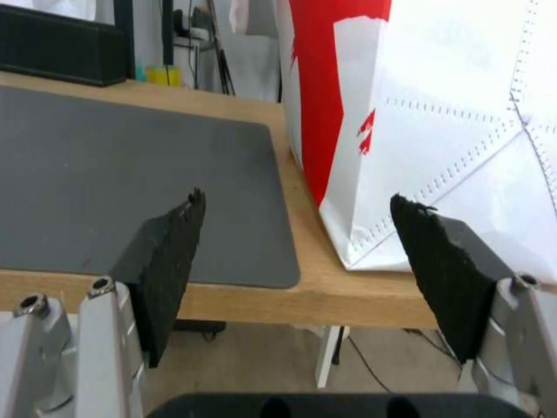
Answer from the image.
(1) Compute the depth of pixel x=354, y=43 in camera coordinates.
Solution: Depth: 18.8cm.
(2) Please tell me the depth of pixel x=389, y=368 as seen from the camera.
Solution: The camera is 116.1cm from pixel x=389, y=368.
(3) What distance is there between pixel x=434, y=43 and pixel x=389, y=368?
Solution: Just about 119.5cm.
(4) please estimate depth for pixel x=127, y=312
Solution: 8.0cm from the camera.
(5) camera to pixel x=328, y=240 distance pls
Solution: 24.3cm from the camera.
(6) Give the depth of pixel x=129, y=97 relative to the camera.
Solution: 56.5cm or so.
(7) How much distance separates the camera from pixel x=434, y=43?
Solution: Pixel x=434, y=43 sits about 17.6cm away.
